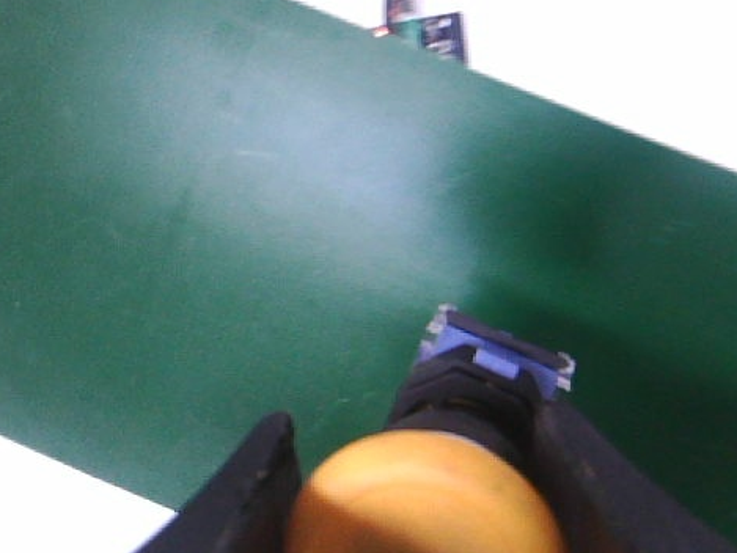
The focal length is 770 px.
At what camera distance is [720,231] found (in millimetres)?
194

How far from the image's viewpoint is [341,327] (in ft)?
0.705

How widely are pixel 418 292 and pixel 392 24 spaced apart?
0.349 feet

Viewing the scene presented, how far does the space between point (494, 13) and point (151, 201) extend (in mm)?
134

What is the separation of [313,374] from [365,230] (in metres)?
0.043

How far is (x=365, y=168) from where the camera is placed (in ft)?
0.682

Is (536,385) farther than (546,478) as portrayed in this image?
Yes

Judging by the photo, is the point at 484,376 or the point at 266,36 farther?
the point at 266,36

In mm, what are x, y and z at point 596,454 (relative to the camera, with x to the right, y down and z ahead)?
(28, 22, 94)

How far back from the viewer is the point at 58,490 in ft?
1.043

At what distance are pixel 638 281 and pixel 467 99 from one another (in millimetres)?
65

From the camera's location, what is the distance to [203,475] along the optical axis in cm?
22.8

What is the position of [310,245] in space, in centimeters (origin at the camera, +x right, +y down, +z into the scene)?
(-1.6, -0.8, 21.4)

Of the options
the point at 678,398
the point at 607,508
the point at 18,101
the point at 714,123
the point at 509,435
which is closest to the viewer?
the point at 607,508

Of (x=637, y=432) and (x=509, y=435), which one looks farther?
(x=637, y=432)

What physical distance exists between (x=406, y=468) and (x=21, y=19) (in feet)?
0.623

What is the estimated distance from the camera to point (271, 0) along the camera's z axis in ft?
0.674

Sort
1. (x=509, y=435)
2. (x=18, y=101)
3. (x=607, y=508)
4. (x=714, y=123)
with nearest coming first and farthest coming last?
(x=607, y=508)
(x=509, y=435)
(x=18, y=101)
(x=714, y=123)

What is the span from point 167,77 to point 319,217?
0.056m

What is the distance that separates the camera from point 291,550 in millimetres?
91

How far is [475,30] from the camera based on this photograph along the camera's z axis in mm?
268

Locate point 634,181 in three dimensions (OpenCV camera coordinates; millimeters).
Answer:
(68, -24, 196)

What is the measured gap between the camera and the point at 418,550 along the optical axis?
8.6 centimetres
